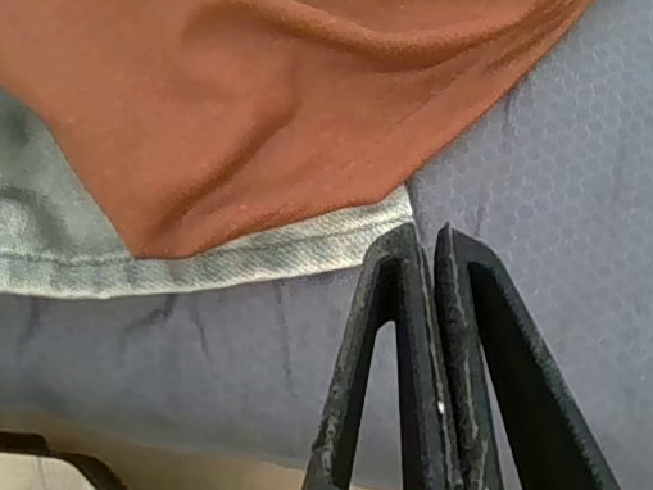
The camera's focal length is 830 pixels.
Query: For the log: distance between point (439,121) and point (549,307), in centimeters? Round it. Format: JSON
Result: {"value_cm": 10}
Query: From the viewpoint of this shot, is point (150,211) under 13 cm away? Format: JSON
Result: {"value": false}
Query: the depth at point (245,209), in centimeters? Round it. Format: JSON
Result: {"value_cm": 35}
